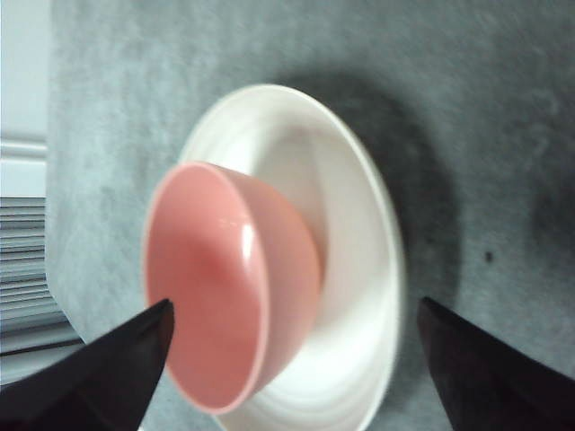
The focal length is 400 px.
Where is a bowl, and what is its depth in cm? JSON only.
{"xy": [225, 287], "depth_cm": 25.2}
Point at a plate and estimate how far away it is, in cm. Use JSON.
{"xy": [360, 268], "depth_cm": 19.0}
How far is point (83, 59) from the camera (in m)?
0.543
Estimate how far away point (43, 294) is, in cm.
132.6
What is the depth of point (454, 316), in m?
0.107
